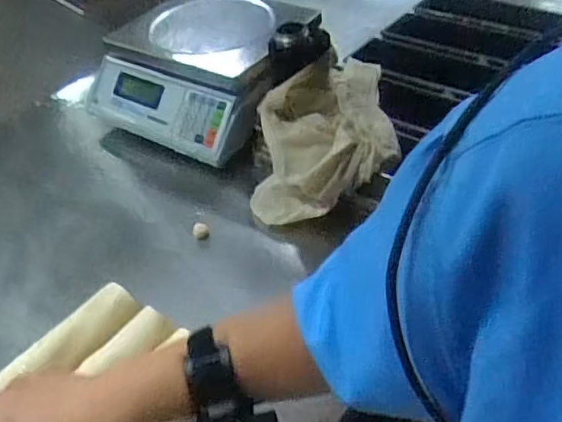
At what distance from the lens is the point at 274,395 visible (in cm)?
46.7

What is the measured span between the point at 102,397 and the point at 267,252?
331 millimetres

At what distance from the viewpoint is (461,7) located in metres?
0.975

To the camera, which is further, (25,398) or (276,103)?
(276,103)

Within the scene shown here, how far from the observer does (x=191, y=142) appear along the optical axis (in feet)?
2.816

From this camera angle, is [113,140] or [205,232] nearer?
[205,232]

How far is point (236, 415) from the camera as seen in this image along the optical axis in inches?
17.37

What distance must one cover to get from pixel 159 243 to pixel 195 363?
1.170ft

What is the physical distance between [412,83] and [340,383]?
22.30 inches

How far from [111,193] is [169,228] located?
0.156 m

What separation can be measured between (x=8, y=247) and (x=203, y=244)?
0.277 m

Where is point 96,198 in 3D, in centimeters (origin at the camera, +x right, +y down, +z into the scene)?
(-27.7, -1.9, 86.0)

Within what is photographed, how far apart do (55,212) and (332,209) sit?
1.350 ft

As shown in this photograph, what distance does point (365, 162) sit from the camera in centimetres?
69.4

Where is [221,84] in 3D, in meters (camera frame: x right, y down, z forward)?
(-0.086, -0.185, 0.833)

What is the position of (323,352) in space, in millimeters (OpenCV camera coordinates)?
(30, 100, 401)

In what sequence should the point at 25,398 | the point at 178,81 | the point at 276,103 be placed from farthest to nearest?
the point at 178,81 > the point at 276,103 > the point at 25,398

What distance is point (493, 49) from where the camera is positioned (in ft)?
2.957

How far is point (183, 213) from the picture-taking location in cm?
77.2

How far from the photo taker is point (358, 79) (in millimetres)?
814

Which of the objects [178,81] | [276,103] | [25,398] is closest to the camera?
[25,398]

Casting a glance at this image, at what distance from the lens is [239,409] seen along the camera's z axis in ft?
1.456

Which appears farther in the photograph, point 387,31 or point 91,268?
point 387,31
